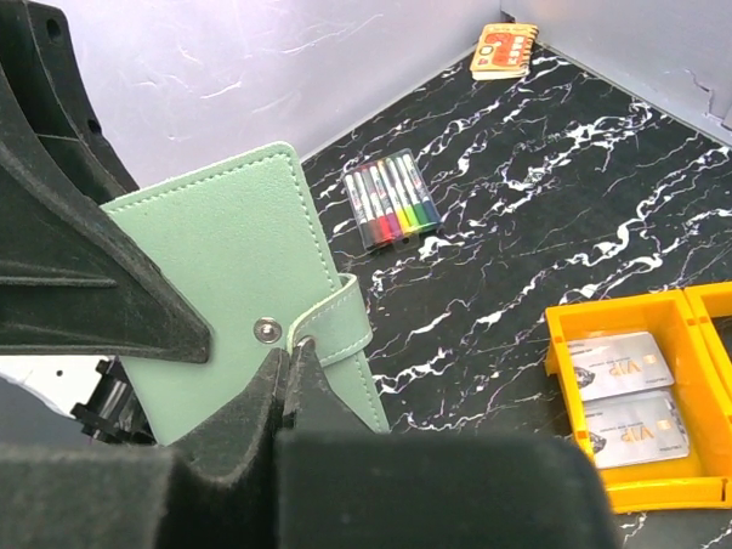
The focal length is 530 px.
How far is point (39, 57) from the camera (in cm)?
16.1
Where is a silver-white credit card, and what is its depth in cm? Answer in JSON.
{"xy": [636, 428], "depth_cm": 49.0}
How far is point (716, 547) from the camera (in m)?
0.437
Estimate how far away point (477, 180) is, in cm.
70.0
